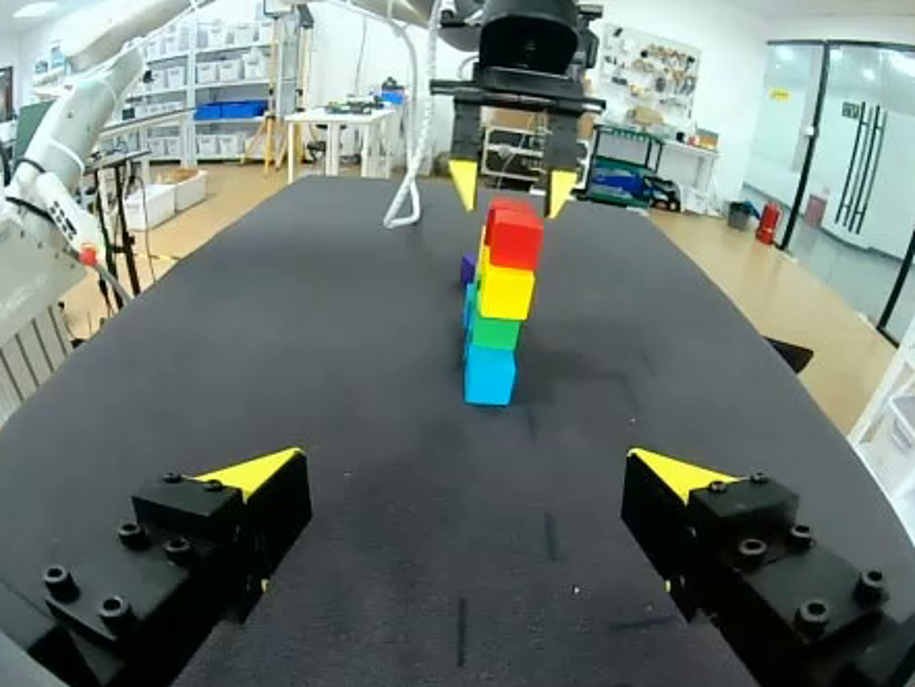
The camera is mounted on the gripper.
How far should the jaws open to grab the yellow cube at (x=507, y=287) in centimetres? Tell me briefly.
Looks like 3.3 centimeters.
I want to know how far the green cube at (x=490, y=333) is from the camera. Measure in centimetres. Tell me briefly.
About 28.8 centimeters.
